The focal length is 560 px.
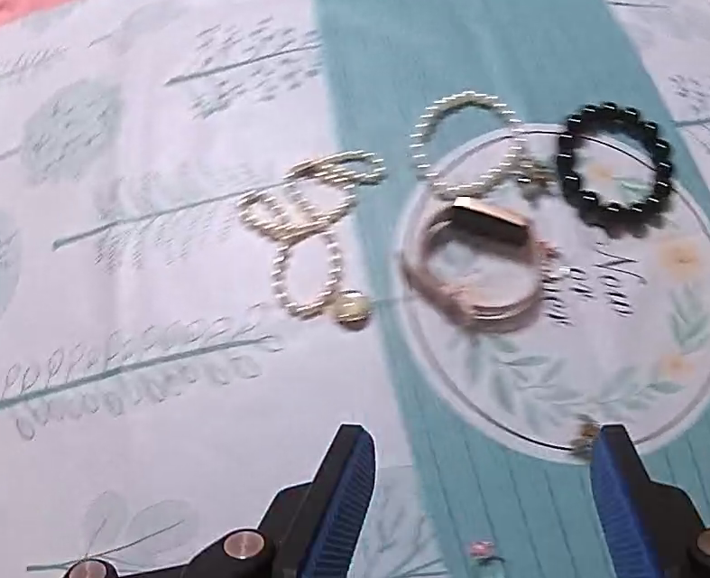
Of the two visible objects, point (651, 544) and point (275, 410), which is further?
point (275, 410)

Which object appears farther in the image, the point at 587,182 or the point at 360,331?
the point at 587,182

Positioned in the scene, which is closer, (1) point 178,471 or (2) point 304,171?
(1) point 178,471

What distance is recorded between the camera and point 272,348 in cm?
27.8

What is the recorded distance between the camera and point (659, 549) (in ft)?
0.23

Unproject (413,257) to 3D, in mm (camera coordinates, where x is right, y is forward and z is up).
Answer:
(31, 294, 17)

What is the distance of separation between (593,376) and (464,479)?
87 mm

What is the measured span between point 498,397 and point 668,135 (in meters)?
0.22

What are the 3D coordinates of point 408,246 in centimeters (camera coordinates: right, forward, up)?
(2.8, 29.7, 2.3)

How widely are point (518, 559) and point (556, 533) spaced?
2.3 centimetres

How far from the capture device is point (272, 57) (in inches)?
13.71

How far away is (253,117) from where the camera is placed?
0.33 metres

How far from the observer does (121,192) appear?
0.31 metres

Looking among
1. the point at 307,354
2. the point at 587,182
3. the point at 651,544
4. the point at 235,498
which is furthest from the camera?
the point at 587,182

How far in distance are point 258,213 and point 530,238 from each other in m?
0.15

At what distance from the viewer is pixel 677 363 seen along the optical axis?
0.882 ft

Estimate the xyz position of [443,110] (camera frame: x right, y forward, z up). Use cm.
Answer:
(5.2, 33.0, 11.1)

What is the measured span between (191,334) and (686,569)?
254 mm

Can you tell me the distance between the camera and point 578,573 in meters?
0.23

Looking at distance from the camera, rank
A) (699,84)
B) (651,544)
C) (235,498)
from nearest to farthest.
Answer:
(651,544), (235,498), (699,84)

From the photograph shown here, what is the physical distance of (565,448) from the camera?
255mm

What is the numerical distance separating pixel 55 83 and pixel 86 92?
3.6 centimetres

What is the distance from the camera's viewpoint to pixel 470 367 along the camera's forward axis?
10.71 inches
